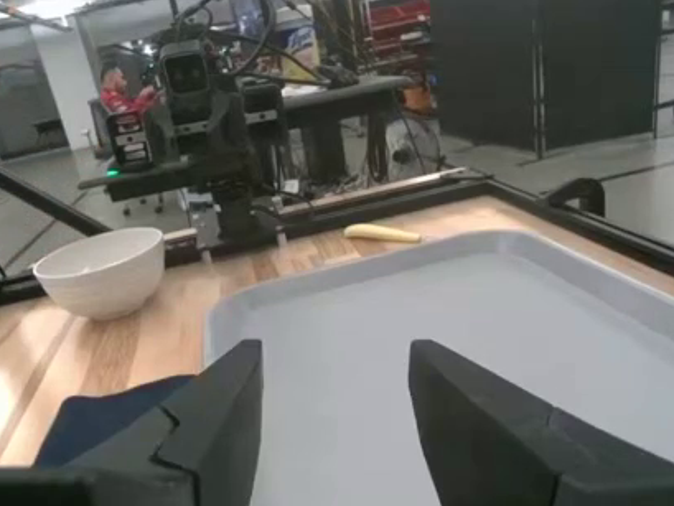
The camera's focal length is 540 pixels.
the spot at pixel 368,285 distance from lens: 0.567 meters
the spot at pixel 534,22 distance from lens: 3.521 meters
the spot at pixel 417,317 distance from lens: 0.489 meters
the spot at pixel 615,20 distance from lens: 3.594 meters
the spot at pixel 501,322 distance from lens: 0.460 meters
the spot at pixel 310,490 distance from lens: 0.314 meters
